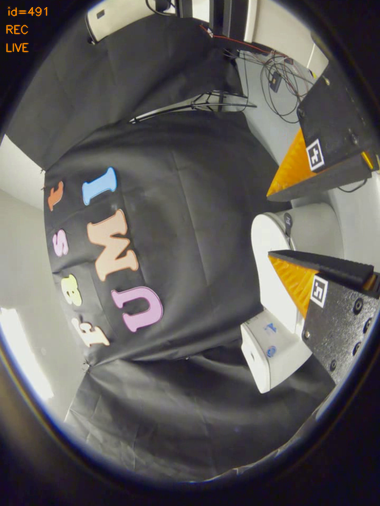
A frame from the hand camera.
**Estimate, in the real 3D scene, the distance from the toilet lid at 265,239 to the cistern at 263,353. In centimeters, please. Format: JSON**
{"value_cm": 33.9}

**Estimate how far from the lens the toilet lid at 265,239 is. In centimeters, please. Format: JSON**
{"value_cm": 45.1}

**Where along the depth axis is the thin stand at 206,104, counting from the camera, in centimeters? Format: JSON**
{"value_cm": 88.3}

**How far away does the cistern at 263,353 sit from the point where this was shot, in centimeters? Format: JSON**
{"value_cm": 37.7}

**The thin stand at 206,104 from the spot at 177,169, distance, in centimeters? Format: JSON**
{"value_cm": 68.9}

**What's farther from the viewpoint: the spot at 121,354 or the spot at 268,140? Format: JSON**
{"value": "spot at 121,354"}

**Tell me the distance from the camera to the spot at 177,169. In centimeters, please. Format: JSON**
{"value_cm": 79.8}

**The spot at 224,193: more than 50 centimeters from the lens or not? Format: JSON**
{"value": true}

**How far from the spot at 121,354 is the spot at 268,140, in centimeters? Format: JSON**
{"value_cm": 180.4}

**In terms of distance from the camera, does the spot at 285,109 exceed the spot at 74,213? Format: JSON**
{"value": false}

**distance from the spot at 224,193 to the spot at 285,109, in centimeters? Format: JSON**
{"value_cm": 59.4}

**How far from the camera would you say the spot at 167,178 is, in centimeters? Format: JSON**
{"value_cm": 80.6}

